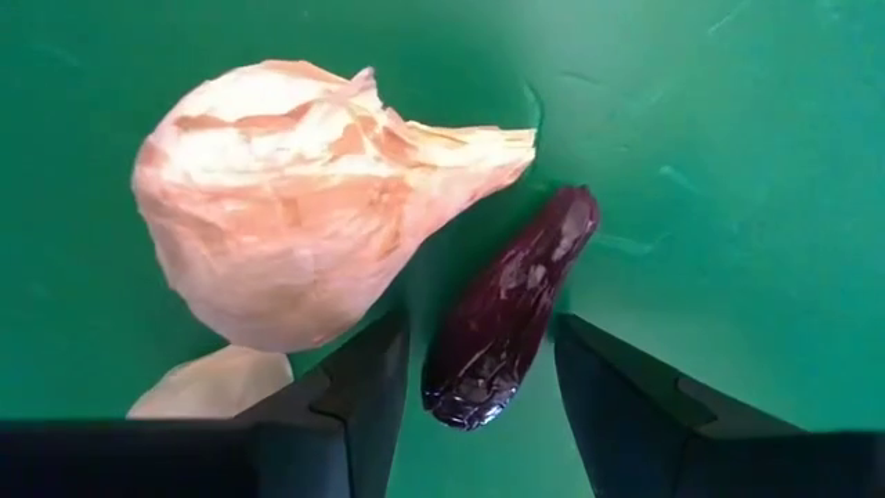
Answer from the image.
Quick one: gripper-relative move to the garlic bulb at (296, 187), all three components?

Left by 30 millimeters, up by 43 millimeters and back by 36 millimeters

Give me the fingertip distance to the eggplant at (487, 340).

Around 21 millimeters

